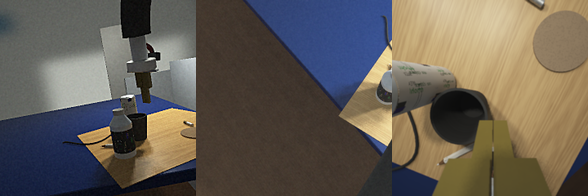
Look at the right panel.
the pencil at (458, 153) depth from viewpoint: 25.2 centimetres
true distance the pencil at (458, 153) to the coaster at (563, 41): 25.0 centimetres
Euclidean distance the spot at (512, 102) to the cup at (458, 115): 8.9 centimetres
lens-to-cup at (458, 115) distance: 22.9 centimetres
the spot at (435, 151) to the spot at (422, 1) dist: 25.2 centimetres
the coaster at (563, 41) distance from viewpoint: 20.9 centimetres
